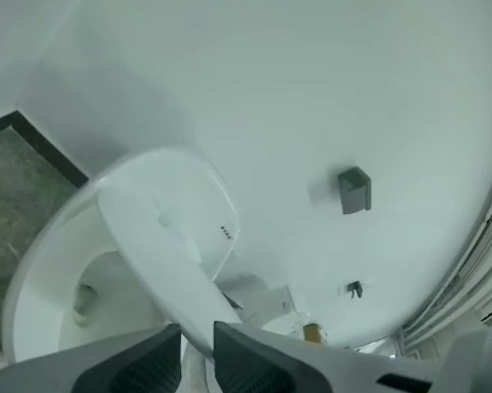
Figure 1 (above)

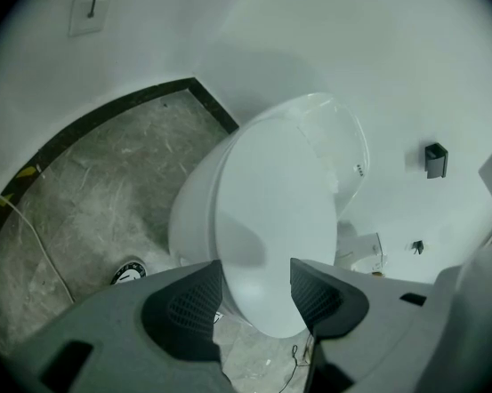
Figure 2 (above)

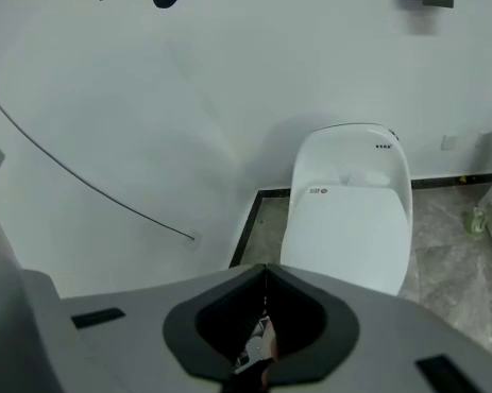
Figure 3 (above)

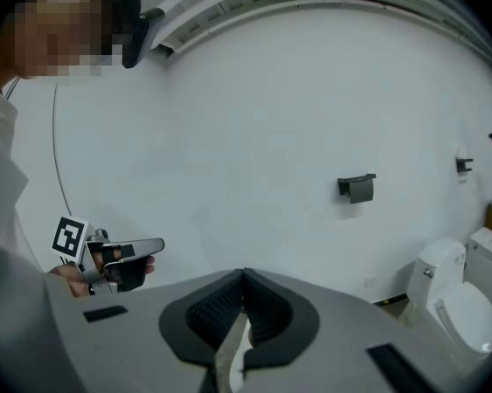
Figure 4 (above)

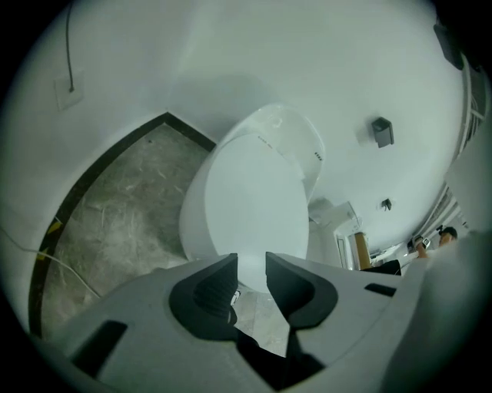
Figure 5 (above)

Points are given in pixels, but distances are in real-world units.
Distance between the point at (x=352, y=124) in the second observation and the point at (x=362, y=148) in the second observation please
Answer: approximately 9.1 centimetres
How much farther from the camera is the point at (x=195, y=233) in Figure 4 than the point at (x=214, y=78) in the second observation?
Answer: 38.7 centimetres
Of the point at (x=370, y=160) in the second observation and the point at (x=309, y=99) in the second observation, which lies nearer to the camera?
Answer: the point at (x=309, y=99) in the second observation
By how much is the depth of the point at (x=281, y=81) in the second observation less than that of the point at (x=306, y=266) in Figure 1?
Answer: 72.3 centimetres
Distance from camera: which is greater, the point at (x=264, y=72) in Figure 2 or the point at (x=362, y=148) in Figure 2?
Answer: the point at (x=264, y=72) in Figure 2
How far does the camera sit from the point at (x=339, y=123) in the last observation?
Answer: approximately 54.3 centimetres
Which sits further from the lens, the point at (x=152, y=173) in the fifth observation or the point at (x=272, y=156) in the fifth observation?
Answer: the point at (x=152, y=173) in the fifth observation
